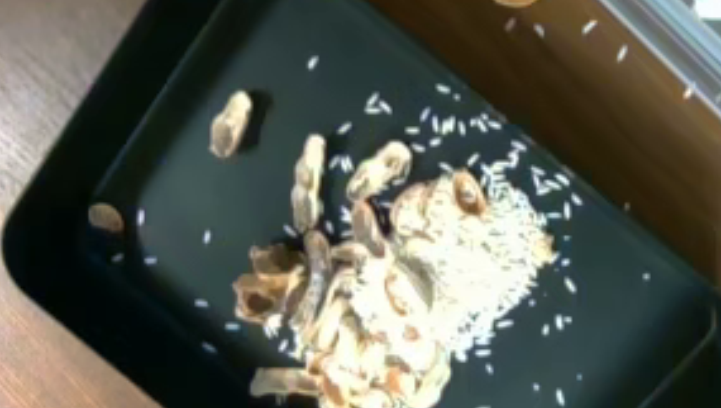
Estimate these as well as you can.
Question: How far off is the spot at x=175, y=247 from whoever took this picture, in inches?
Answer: About 15.2 inches from the camera.

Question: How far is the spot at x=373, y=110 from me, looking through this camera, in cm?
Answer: Approximately 35.0 centimetres.

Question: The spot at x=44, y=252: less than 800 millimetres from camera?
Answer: yes

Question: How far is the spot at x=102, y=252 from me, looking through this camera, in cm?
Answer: Around 39.4 centimetres.

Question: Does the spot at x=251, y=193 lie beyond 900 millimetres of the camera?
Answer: no

